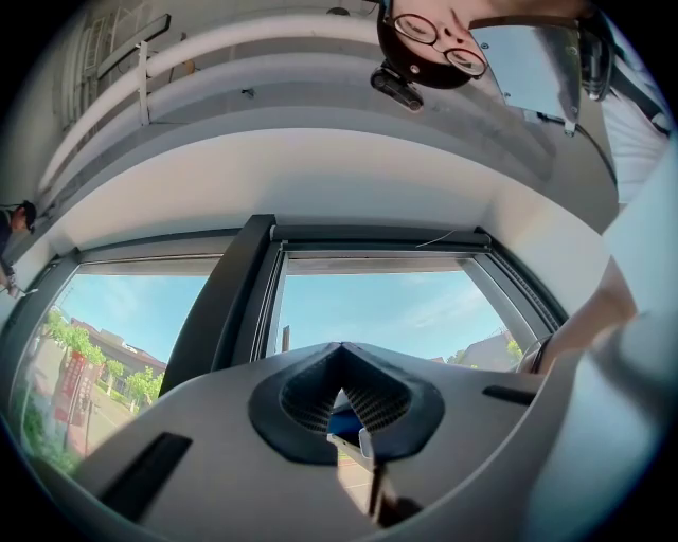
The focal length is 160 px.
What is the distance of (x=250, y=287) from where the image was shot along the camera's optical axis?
9.95 inches

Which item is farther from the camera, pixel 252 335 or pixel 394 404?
pixel 252 335

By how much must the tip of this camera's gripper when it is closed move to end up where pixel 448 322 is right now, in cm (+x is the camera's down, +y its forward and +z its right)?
(15.0, 41.5, 40.4)

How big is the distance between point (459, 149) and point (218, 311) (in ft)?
2.21

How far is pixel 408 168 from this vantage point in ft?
1.23

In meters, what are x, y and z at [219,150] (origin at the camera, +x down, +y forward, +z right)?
(-0.297, 0.288, -0.301)

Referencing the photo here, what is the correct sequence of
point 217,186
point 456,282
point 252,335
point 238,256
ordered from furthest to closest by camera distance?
1. point 456,282
2. point 217,186
3. point 238,256
4. point 252,335

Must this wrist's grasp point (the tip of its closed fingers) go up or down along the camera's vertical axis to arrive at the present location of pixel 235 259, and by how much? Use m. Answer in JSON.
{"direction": "up", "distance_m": 0.071}

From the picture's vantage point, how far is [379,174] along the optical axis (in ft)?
1.25

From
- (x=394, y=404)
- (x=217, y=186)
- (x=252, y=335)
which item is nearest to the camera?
(x=394, y=404)

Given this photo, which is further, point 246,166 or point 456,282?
point 456,282

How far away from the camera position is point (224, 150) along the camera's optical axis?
291 mm

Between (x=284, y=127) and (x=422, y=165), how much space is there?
1.197 feet

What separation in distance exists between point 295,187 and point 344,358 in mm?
419

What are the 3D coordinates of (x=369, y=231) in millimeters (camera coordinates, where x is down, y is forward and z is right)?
(-101, 414, 77)

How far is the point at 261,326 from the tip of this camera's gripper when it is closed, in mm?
168

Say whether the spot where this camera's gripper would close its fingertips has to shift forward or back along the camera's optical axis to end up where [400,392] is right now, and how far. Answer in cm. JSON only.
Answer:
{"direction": "back", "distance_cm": 5.2}

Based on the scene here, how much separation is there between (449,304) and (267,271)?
0.65 meters

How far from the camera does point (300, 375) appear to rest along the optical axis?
2.67 inches

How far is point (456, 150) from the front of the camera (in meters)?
0.34

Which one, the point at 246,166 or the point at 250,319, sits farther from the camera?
the point at 246,166

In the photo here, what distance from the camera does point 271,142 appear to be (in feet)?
0.99

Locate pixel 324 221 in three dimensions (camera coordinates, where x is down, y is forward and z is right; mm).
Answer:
(-142, 464, -46)

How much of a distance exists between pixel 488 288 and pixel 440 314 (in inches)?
9.88

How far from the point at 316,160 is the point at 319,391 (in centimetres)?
43.4

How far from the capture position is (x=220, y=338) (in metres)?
0.16

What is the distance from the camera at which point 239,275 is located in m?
0.24
